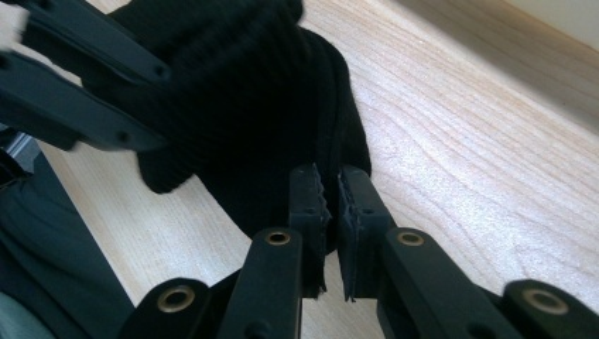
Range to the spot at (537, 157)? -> 4.3 in
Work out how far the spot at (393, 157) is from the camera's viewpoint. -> 4.9 in
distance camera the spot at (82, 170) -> 6.7 in
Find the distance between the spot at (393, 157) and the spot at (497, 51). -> 2.3 in
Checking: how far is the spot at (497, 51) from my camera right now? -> 4.8 in
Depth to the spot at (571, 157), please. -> 4.2 in
